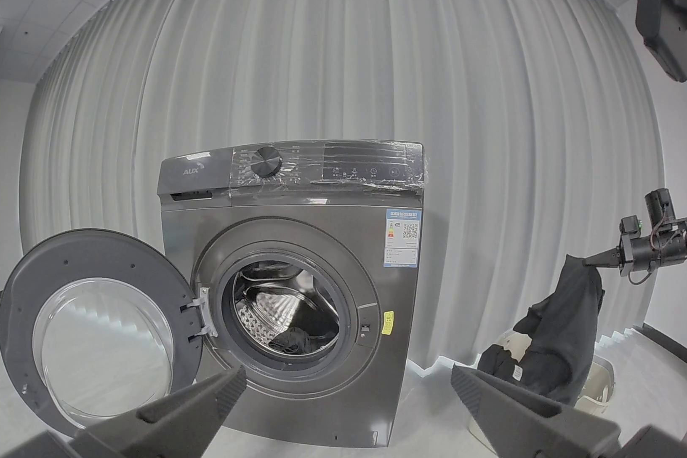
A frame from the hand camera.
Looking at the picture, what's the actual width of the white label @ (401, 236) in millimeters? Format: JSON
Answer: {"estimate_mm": 67}
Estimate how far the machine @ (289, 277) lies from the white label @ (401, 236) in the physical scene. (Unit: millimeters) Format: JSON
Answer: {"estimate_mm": 477}
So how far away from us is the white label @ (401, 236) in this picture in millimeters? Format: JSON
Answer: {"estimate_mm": 403}
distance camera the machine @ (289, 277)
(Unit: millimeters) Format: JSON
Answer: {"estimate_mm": 759}
